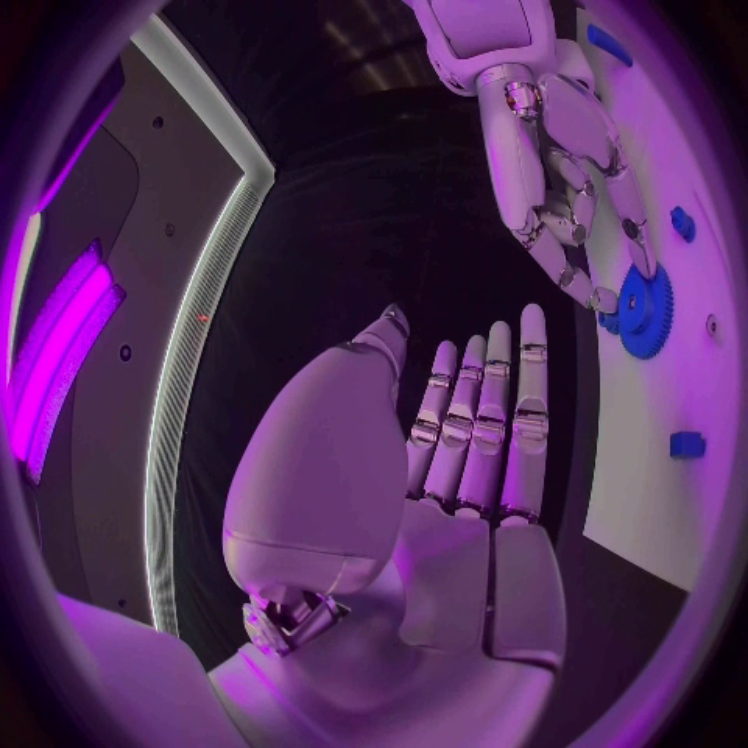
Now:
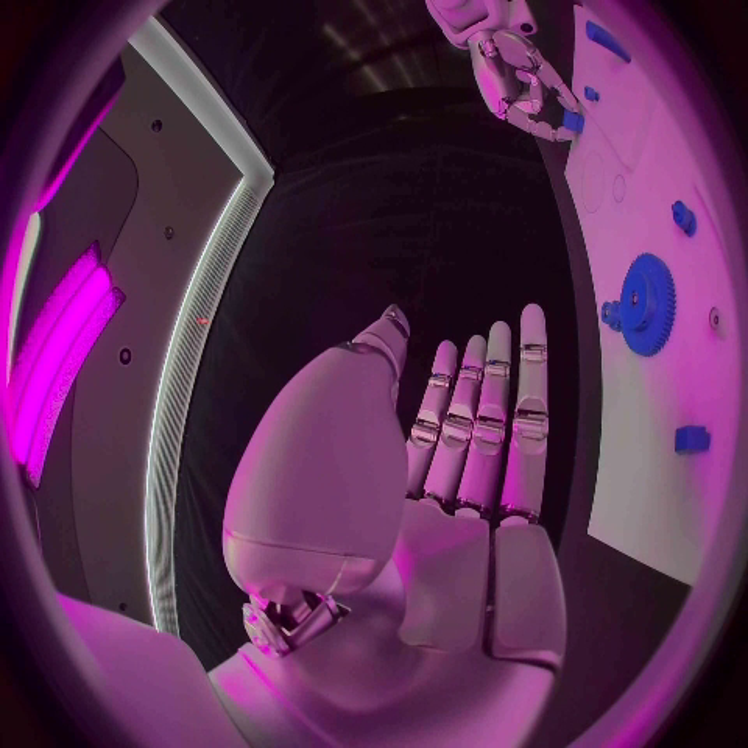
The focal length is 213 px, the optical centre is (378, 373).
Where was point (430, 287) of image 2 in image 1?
[430, 286]
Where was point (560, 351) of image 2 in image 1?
[559, 352]
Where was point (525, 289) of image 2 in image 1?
[525, 289]
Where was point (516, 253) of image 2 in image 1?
[516, 253]
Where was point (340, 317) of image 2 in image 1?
[340, 315]
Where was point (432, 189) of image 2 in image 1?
[433, 188]
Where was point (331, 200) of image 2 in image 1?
[331, 198]
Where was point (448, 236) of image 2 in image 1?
[448, 235]
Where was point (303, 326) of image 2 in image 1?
[303, 324]
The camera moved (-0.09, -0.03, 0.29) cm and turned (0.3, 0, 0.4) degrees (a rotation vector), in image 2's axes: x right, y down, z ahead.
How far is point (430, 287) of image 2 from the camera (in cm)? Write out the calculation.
In image 1: (430, 286)
Lens distortion: too large to triangulate
Estimated depth ≈ 61.0 cm
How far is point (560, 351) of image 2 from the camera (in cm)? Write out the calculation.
In image 1: (559, 352)
Lens distortion: too large to triangulate
Estimated depth ≈ 43.3 cm
